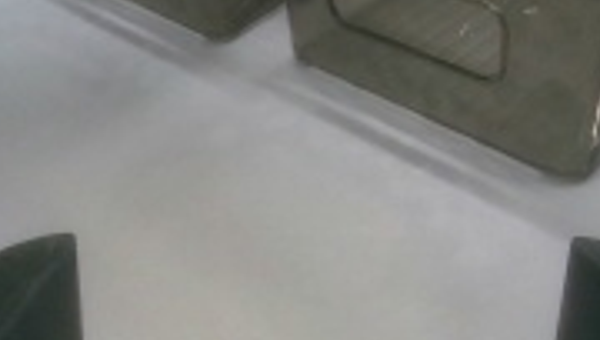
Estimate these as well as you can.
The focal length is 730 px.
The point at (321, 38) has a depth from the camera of 32.7 cm.
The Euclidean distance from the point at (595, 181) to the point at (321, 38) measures 12.9 cm.
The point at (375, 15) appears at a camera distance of 30.7 cm.
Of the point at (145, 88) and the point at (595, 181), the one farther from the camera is the point at (145, 88).
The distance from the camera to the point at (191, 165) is 30.2 cm.
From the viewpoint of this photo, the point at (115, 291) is 25.3 cm away.
